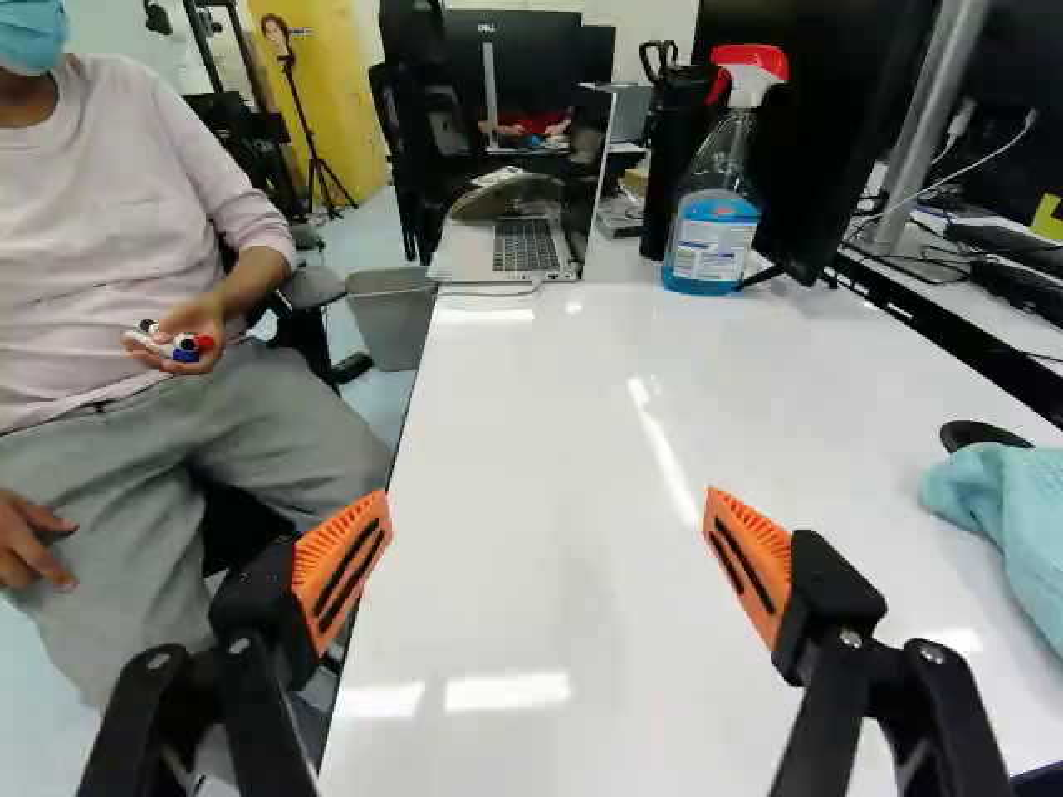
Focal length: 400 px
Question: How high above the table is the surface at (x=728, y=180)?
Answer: 14.1 centimeters

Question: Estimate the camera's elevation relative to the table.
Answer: 22.1 centimeters

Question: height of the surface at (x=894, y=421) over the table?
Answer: 0.0 centimeters

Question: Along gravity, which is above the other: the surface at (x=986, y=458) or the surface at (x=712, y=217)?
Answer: the surface at (x=712, y=217)

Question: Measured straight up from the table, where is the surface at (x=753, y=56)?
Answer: 25.0 centimeters

